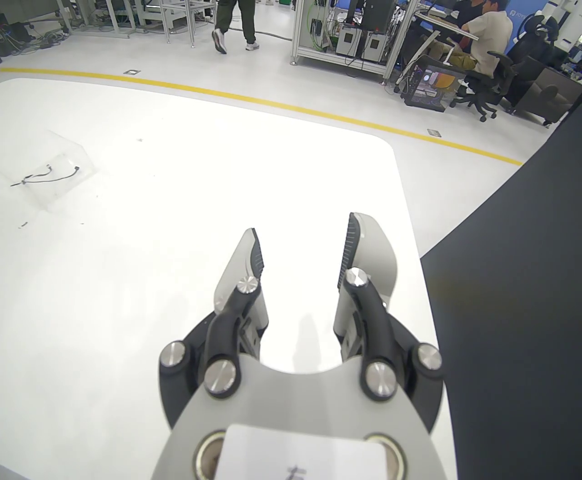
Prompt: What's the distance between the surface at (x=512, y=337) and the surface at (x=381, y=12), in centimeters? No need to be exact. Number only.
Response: 316

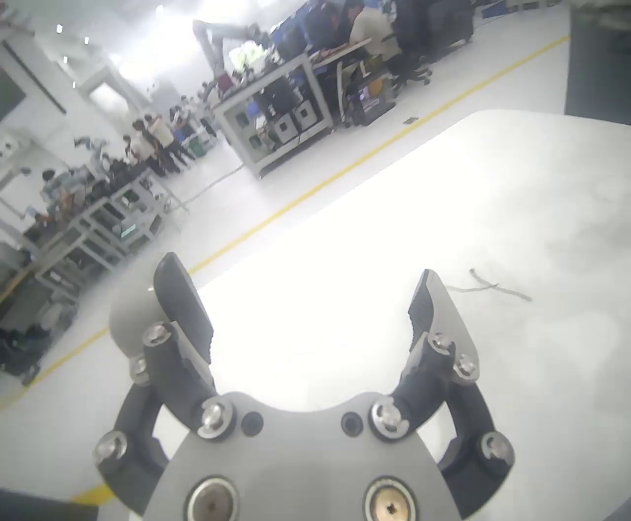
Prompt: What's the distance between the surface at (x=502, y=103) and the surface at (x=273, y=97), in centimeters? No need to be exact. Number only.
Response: 232

